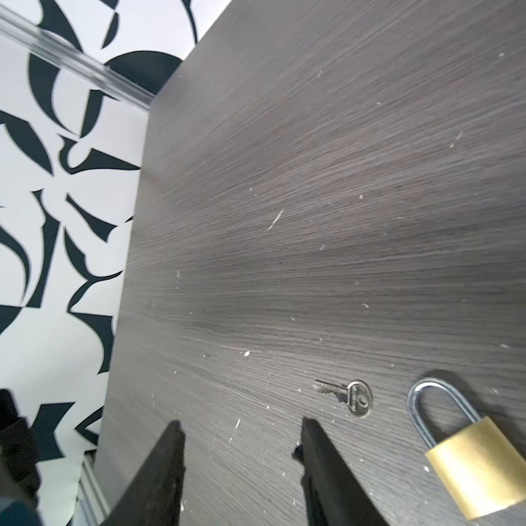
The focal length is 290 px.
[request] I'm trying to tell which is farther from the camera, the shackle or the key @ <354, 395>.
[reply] The key is more distant.
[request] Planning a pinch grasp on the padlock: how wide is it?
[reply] It measures about 3 centimetres.
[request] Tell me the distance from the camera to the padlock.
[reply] Depth: 12 centimetres.
